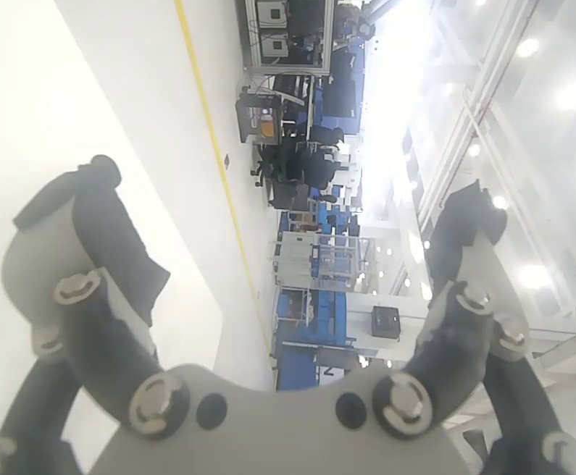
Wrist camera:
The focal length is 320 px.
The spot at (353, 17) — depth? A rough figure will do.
Approximately 10 feet
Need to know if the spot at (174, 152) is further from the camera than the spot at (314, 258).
Nope
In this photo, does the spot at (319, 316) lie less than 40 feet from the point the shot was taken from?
Yep
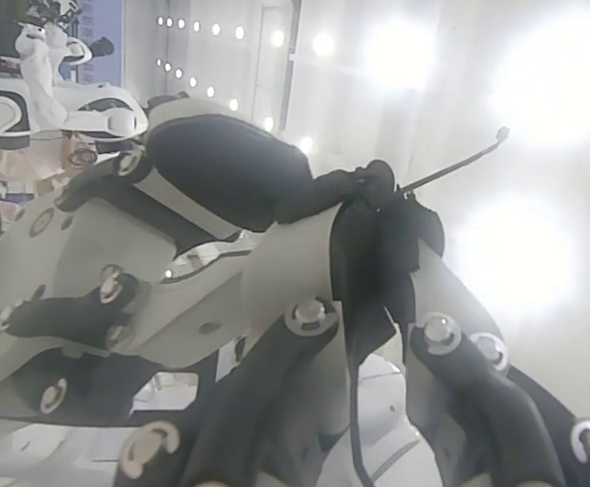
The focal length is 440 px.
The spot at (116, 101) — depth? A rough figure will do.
Approximately 7 feet
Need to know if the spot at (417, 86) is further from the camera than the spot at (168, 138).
Yep
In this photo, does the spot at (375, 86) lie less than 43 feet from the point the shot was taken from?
Yep
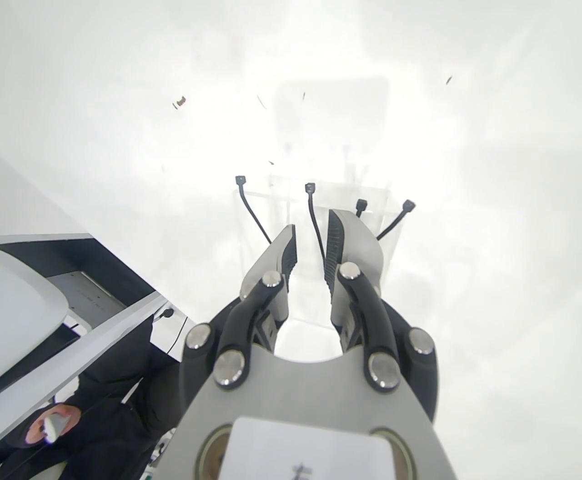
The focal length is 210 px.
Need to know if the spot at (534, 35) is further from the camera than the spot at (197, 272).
Nope
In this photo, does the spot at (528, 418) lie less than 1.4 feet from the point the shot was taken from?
Yep
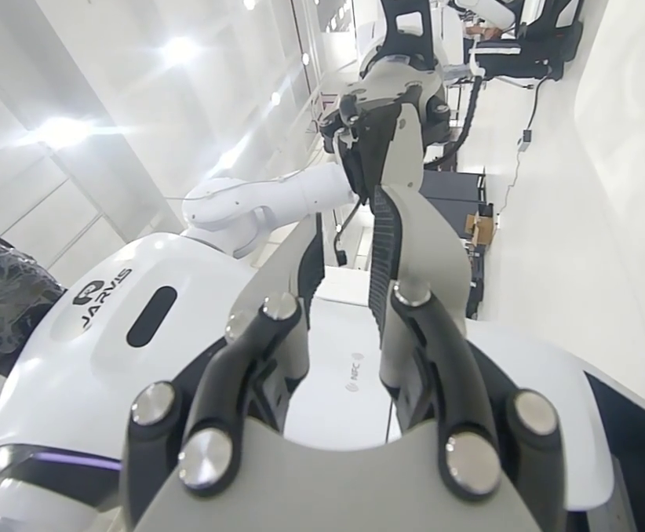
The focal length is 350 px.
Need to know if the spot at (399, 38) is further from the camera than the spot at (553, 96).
Nope
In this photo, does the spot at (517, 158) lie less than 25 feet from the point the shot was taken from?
Yep
